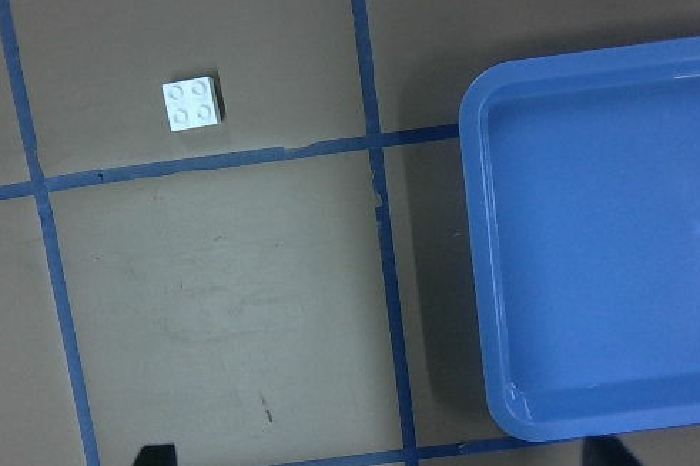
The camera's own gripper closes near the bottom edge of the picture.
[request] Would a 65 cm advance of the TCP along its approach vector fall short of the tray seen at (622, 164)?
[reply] No.
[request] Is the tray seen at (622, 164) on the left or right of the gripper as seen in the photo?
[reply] It's right for the tray seen at (622, 164).
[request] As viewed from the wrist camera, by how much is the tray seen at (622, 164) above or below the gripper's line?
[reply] I'd say 6.0 cm up.
